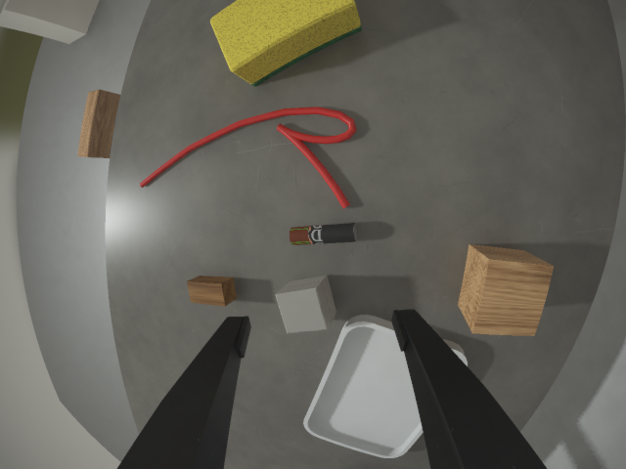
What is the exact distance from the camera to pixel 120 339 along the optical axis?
1.092ft

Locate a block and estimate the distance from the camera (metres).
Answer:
(211, 290), 0.236 metres

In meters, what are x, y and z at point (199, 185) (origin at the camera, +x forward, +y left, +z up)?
(0.248, 0.108, 0.047)

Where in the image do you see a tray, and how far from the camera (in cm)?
(368,392), 22.8 cm

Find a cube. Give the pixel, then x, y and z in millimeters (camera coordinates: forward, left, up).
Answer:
(306, 305), at (198, 5, -51)

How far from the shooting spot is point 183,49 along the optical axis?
0.233 meters

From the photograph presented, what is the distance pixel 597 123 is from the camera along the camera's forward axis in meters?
0.137

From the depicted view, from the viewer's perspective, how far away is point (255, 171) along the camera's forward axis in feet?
0.752

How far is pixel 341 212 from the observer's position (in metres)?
0.214

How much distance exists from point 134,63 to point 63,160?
247.7cm

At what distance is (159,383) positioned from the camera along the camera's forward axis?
0.321m

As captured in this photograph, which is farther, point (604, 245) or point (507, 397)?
point (507, 397)

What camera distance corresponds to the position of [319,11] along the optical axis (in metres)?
0.155

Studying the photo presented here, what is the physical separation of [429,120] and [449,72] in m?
0.045

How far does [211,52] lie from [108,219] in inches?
9.62

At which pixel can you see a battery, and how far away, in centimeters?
(323, 234), 20.6 centimeters

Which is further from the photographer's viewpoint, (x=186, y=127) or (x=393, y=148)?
(x=186, y=127)

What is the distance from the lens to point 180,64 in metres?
0.236

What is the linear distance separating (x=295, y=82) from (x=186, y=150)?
0.120 meters

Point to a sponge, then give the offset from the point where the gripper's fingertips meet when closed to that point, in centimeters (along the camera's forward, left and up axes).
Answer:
[280,33], offset (5.2, 2.7, 18.0)

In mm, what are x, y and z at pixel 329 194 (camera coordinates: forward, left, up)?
(215, -12, 31)

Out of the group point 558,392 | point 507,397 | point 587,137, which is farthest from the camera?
point 558,392
